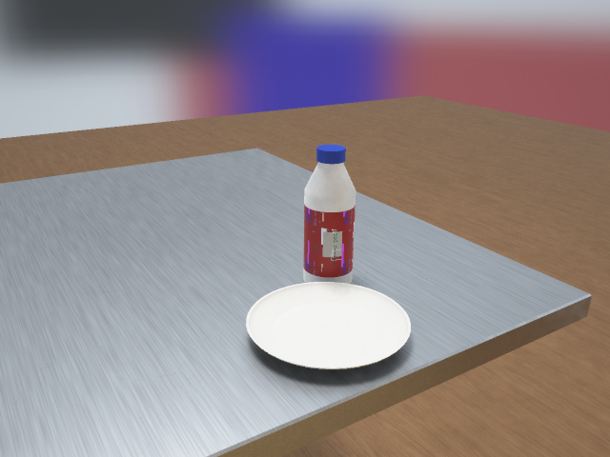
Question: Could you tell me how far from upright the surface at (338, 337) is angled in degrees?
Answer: 90

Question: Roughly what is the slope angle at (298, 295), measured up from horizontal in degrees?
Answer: 24

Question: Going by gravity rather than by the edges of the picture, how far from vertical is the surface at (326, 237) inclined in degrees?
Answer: 0

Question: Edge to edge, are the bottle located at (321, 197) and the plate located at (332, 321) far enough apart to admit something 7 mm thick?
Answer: Yes

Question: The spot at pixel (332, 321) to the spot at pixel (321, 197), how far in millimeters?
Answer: 125

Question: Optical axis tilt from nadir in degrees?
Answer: 68

